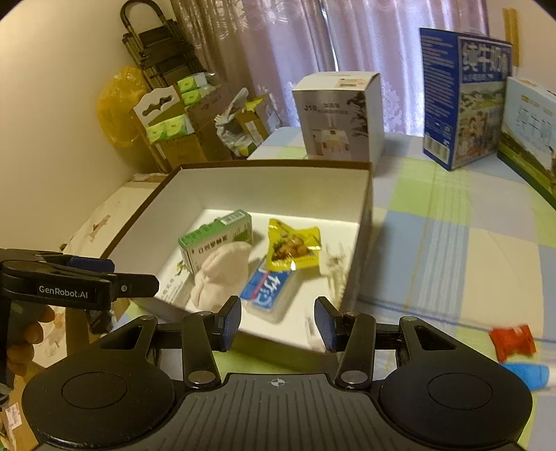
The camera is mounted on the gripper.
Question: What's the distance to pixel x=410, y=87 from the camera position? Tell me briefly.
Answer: In this image, the depth of pixel x=410, y=87 is roughly 106.8 centimeters.

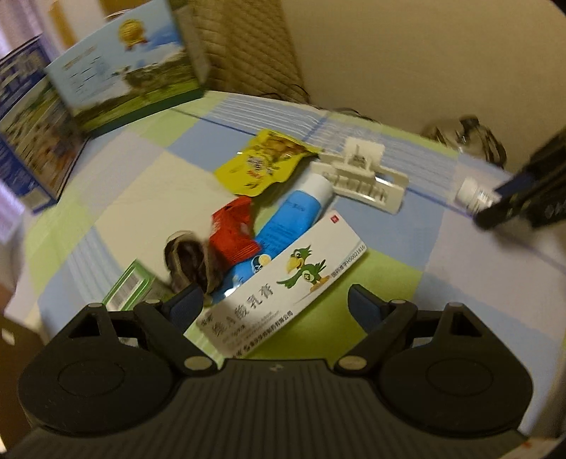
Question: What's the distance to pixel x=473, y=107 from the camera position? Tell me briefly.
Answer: In this image, the depth of pixel x=473, y=107 is roughly 50.3 centimeters.

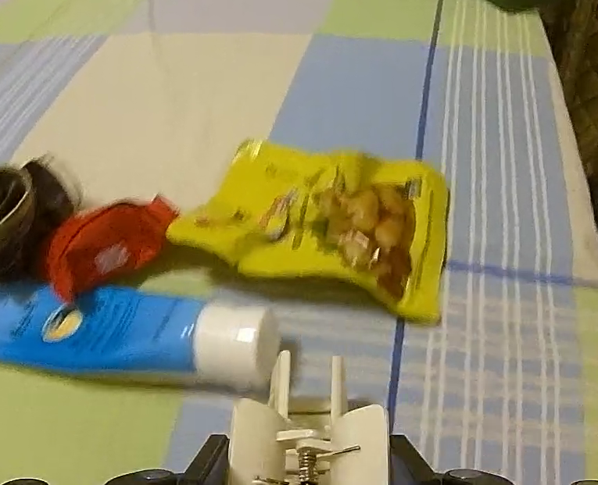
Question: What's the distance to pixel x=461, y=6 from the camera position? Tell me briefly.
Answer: In this image, the depth of pixel x=461, y=6 is roughly 37.0 centimeters.

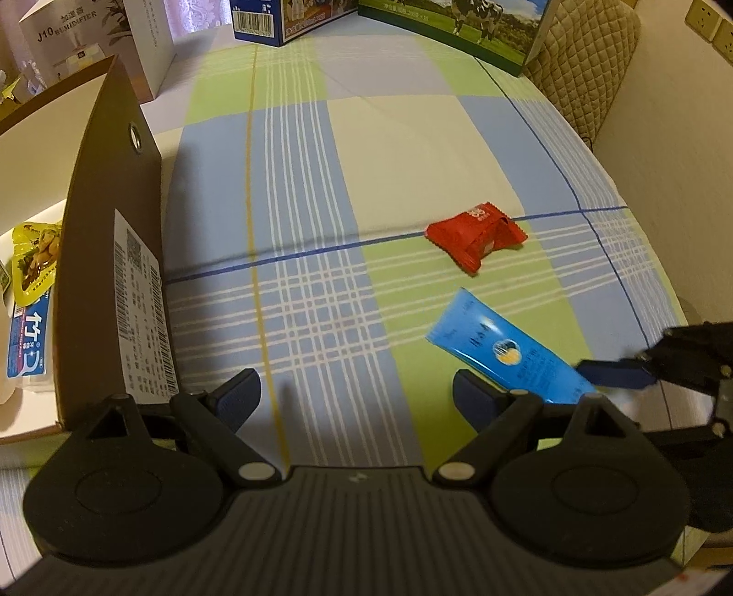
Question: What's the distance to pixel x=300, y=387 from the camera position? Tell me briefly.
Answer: In this image, the depth of pixel x=300, y=387 is roughly 18.7 centimeters.

